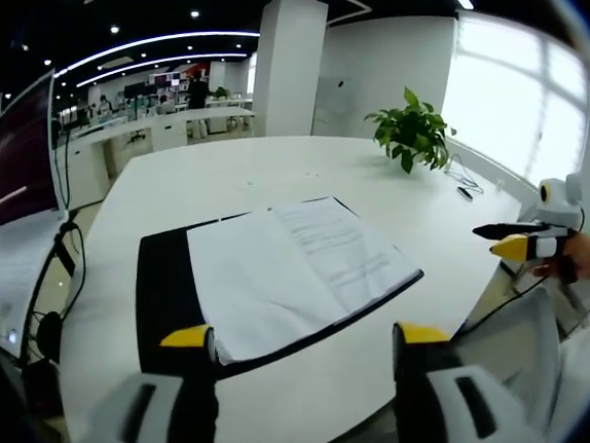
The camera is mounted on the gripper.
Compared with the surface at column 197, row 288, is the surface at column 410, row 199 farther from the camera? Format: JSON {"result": true}
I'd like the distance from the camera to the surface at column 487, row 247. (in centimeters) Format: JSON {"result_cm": 45.6}
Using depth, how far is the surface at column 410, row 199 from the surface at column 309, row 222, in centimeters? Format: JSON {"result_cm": 39.8}
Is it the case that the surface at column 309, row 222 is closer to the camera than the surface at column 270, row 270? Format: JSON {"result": false}
